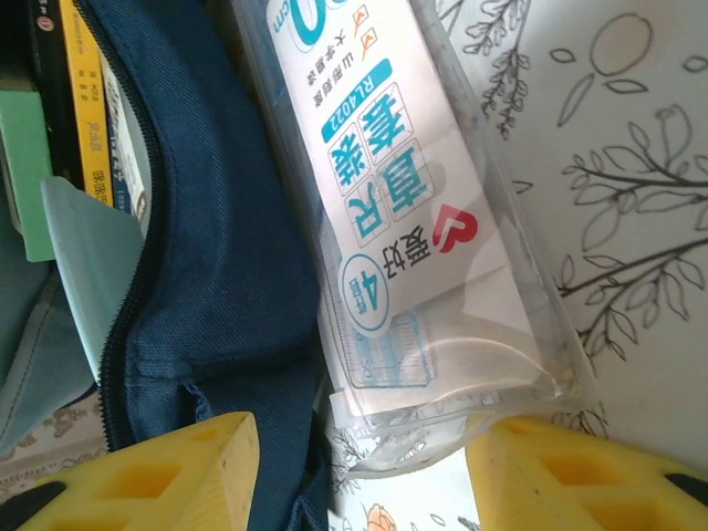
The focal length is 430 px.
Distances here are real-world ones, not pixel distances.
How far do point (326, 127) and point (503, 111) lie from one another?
5.4 centimetres

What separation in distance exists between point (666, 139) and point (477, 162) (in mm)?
35

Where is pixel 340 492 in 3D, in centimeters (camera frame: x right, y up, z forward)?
(-0.6, -8.4, 15.9)

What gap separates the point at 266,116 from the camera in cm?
16.1

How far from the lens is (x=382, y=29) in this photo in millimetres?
103

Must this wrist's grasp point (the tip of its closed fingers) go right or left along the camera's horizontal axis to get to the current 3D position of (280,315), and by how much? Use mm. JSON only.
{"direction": "left", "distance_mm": 25}

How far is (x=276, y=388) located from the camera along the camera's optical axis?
0.443 ft

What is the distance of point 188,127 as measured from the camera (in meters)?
0.135

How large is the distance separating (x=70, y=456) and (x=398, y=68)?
0.702 meters

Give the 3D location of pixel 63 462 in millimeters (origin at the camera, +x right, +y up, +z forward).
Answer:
(-398, -268, 579)

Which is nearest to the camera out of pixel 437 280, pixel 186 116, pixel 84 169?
pixel 437 280

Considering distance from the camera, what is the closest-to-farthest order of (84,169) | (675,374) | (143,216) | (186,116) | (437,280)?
1. (675,374)
2. (437,280)
3. (186,116)
4. (143,216)
5. (84,169)

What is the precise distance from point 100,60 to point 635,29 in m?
0.238

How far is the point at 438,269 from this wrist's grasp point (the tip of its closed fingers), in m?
0.041

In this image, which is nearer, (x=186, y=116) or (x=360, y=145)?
(x=360, y=145)

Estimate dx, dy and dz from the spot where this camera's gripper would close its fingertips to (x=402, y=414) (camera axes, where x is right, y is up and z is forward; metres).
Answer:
(0.012, -0.007, 0.031)

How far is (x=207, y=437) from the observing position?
0.078 metres

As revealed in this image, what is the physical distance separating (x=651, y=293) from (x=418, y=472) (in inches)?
3.18

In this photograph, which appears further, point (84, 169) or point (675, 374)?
point (84, 169)

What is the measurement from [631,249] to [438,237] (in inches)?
1.60

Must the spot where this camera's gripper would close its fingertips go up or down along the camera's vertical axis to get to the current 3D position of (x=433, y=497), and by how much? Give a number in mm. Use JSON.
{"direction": "down", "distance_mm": 27}

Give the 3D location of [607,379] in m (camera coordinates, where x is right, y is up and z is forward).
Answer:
(0.044, -0.020, 0.075)

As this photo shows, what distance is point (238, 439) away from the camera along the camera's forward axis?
0.080 meters

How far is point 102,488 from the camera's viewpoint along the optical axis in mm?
62

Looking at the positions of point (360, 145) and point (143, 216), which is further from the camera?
point (143, 216)

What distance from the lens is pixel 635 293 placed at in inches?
2.75

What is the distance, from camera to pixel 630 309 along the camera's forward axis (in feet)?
0.232
